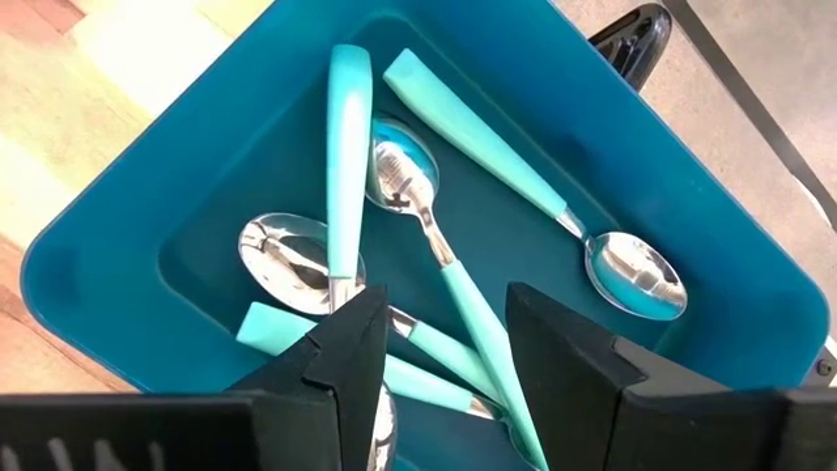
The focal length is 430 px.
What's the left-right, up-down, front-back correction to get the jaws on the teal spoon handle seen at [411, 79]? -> left by 13 mm; up by 53 mm; forward by 107 mm
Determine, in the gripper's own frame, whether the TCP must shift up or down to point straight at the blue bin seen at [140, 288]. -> down
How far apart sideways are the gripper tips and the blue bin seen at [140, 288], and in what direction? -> left by 122 mm
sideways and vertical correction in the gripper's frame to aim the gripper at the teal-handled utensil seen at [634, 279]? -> right by 101 mm; down by 43 mm
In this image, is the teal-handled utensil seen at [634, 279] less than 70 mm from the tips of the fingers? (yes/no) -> no
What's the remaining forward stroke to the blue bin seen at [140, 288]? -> 57 mm
